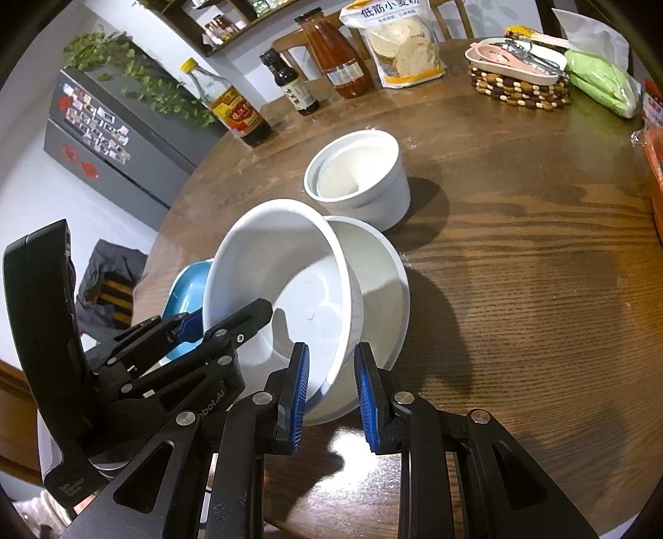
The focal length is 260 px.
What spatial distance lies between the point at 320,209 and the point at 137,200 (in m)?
1.713

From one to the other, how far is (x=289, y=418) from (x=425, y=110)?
36.1cm

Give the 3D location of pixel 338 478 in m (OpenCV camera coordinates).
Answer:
(0.007, 0.146, 0.151)

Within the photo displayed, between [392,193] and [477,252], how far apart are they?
0.263ft

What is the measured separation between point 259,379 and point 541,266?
0.214m

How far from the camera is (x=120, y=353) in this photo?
0.377ft

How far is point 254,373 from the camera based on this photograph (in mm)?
153

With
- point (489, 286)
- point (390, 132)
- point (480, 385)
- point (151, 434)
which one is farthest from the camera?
point (390, 132)

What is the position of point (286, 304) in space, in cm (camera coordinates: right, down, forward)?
(-2.9, 1.5, 17.3)

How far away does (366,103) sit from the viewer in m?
0.334

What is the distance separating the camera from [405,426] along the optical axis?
69 mm

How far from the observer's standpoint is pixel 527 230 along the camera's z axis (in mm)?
155

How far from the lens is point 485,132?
0.206 meters

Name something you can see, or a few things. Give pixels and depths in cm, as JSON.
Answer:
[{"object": "large white bowl", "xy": [282, 257], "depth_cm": 16.6}, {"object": "blue plate", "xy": [187, 290], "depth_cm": 32.1}]

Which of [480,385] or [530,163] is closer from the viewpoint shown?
[480,385]

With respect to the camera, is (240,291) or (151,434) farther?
(240,291)

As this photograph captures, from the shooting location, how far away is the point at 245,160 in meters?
0.449

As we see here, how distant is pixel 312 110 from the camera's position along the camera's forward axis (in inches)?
15.70
